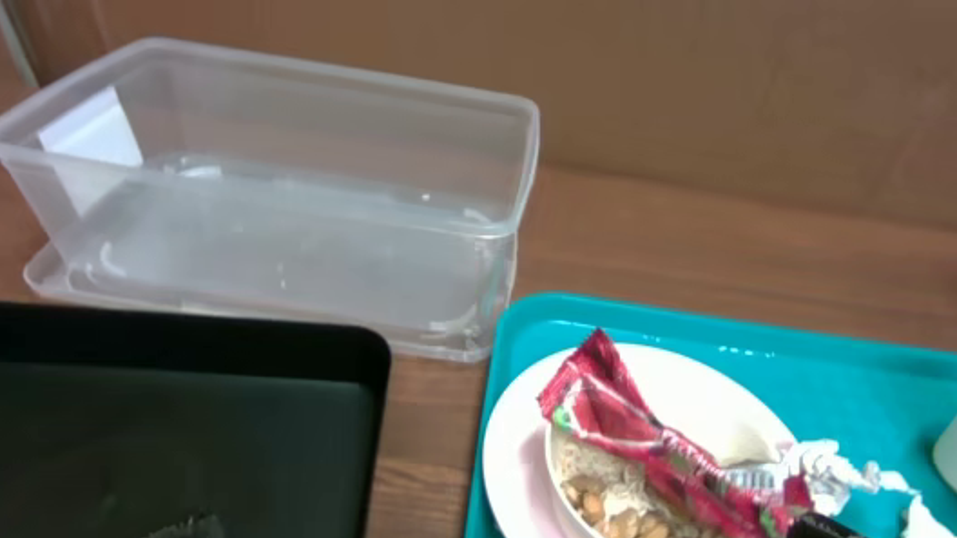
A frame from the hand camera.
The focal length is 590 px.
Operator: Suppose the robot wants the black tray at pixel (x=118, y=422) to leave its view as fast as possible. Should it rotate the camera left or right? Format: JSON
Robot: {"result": "right"}
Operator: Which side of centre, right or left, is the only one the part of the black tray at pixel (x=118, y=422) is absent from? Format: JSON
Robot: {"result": "right"}
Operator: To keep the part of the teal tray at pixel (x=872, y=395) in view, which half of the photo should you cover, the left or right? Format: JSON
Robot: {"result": "left"}
